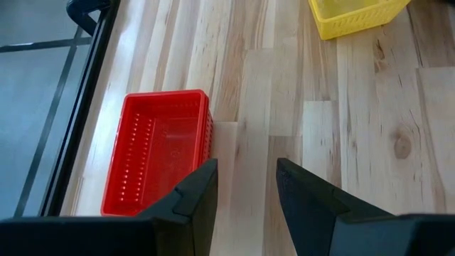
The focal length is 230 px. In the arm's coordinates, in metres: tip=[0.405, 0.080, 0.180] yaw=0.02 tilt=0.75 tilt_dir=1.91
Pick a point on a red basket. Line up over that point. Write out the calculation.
Red basket: at (161, 146)
Where the gripper would land: (282, 197)
Offset right in the image ≈ -0.164 m
Offset up in the image ≈ 0.072 m
Image right, in the arm's axes = (cos(yaw), sin(yaw)) = (cos(0.02), sin(0.02)) = (1.000, 0.020)
Image up, in the arm's axes = (-sin(yaw), cos(yaw)) = (-0.020, 1.000)
Move = offset right * image right + offset up * image up = -0.164 * (1.000, 0.020) + 0.072 * (-0.020, 1.000) = (-0.165, 0.069) m
New position = tip + move = (0.405, 0.080) + (-0.165, 0.069) = (0.240, 0.149) m
Distance to move = sqrt((-0.165)^2 + 0.069^2) = 0.179 m
Lined up to begin with (within 0.02 m)? 0.179 >= 0.02, so no
